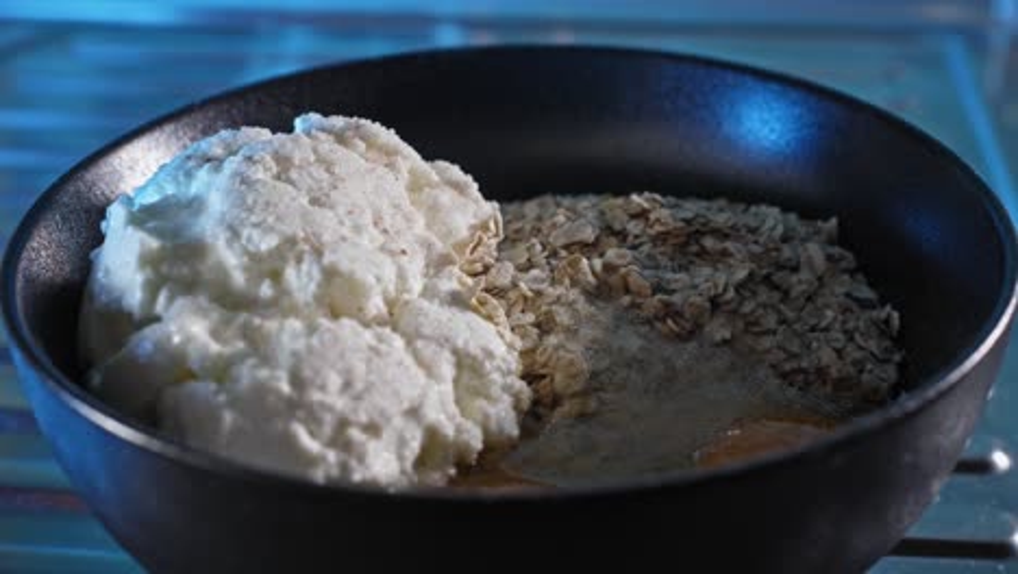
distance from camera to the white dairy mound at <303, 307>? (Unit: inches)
about 16.6 inches
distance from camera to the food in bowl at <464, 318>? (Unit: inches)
about 17.4 inches
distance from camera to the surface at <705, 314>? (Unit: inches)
about 18.5 inches
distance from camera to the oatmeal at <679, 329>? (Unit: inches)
about 18.4 inches
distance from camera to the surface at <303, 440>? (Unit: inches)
about 15.7 inches
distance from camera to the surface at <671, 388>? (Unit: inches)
about 18.0 inches
